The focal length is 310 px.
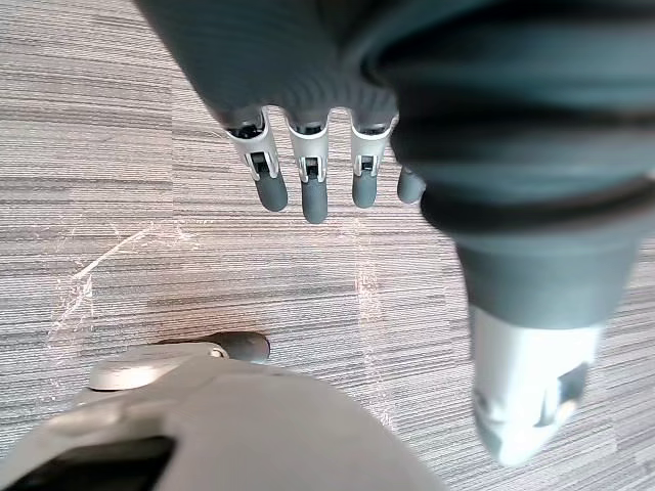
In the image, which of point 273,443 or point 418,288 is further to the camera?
point 418,288

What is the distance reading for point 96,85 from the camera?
0.492 metres

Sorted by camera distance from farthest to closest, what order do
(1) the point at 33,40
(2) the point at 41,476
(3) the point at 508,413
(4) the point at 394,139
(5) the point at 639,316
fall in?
(5) the point at 639,316 > (1) the point at 33,40 > (2) the point at 41,476 > (3) the point at 508,413 > (4) the point at 394,139

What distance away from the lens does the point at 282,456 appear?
5.10 inches

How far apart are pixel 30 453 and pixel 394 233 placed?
587 mm

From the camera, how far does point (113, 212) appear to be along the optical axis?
484 millimetres

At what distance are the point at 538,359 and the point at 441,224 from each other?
3.6cm

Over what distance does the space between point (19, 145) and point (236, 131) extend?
55.6cm

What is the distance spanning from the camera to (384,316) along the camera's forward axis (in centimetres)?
61.2

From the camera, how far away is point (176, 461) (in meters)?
0.125

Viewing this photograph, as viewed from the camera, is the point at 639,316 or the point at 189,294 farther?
the point at 639,316

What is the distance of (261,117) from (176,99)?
537mm

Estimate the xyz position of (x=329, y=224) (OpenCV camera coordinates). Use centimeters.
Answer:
(-1.4, -5.8, 59.7)

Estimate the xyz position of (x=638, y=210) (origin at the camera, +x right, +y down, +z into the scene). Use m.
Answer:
(0.047, -0.007, 0.047)

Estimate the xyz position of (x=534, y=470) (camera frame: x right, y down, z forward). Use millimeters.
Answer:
(444, 484, 687)

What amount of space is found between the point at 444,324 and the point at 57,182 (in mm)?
727

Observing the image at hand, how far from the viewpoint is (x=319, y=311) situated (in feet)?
1.871

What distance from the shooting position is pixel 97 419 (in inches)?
6.06

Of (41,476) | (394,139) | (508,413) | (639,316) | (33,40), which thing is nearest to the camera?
(394,139)

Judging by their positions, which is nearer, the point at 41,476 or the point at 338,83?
the point at 338,83

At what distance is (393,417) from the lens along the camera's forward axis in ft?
1.943

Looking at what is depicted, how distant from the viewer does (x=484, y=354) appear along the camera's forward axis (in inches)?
2.97

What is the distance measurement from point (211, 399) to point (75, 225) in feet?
1.501
